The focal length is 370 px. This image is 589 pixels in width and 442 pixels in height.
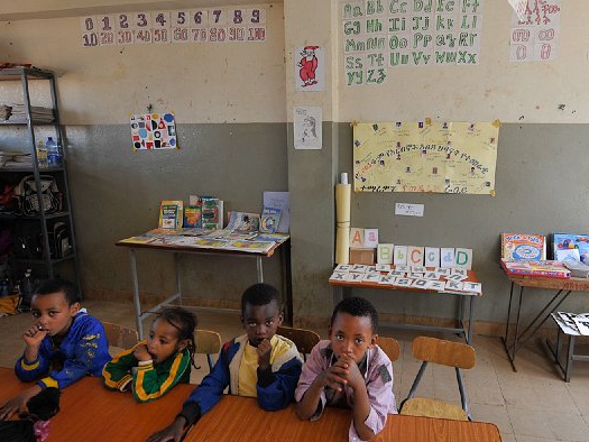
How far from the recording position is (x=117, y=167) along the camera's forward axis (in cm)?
381

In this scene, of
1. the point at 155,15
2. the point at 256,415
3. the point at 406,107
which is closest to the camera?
the point at 256,415

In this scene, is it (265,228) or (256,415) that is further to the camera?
(265,228)

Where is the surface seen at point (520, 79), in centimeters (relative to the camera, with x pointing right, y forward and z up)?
(168, 244, 106)

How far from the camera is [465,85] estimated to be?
101 inches

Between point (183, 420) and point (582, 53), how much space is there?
3172mm

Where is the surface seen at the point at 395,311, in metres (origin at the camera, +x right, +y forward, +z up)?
(0.91, 3.16, -0.79)

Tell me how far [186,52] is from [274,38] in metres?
0.80

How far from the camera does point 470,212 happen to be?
2.77 metres

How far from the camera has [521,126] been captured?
8.21ft

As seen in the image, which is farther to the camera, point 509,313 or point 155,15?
point 155,15

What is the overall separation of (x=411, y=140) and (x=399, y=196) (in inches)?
18.3

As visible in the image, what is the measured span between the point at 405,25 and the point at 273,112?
4.21 feet

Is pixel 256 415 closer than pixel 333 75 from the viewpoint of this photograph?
Yes

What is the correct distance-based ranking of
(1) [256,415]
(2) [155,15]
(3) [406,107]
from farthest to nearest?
1. (2) [155,15]
2. (3) [406,107]
3. (1) [256,415]

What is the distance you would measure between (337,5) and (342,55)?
37cm

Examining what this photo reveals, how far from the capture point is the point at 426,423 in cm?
118

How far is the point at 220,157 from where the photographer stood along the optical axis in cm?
343

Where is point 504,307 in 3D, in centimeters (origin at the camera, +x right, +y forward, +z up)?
(175, 283, -72)

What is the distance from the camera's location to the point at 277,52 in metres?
3.06

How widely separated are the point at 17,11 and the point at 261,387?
157 inches

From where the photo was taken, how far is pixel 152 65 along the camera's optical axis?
3432mm

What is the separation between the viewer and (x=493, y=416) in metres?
2.08
